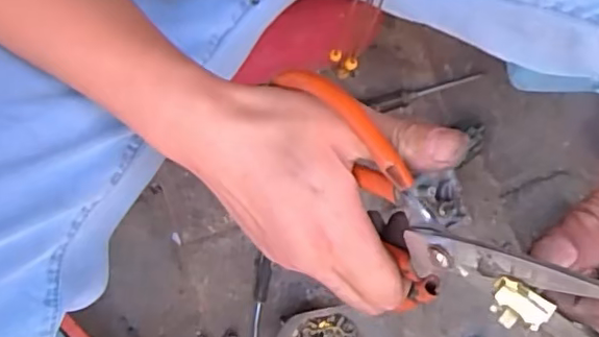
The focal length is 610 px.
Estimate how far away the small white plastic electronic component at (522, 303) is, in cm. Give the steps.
Edges: (494, 283), (551, 318)
Physical span ≈ 2.4 cm
Span in the image = √((551 - 494)² + (318 - 283)²) = 67 px
Depth = focal length · physical span / span in the image = 610 · 2.4 / 67 = 21.9 cm
